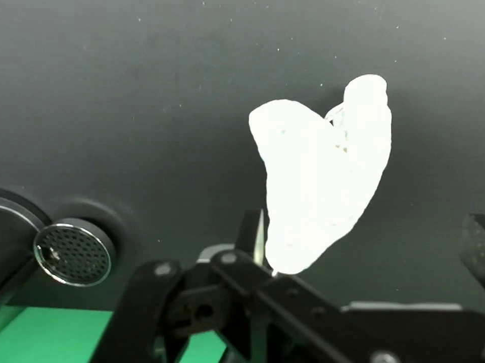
### Quick check: the perforated cup @ (74, 254) wider than 0.2 metres? Reply YES or NO.
NO

